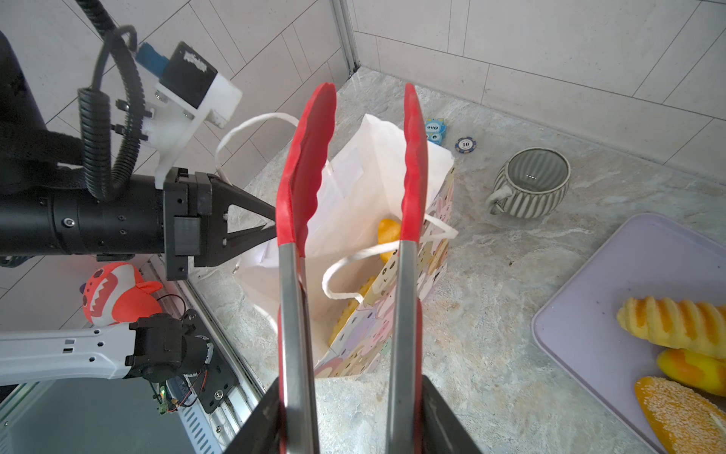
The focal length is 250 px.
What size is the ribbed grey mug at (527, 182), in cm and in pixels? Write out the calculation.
True span ≈ 10.8 cm
Opposite edges: (523, 217), (533, 147)
Span in pixels = √((533 - 523)² + (217 - 147)²) = 71 px
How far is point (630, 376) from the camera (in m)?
0.33
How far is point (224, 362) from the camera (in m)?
0.48
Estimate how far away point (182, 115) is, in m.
0.19
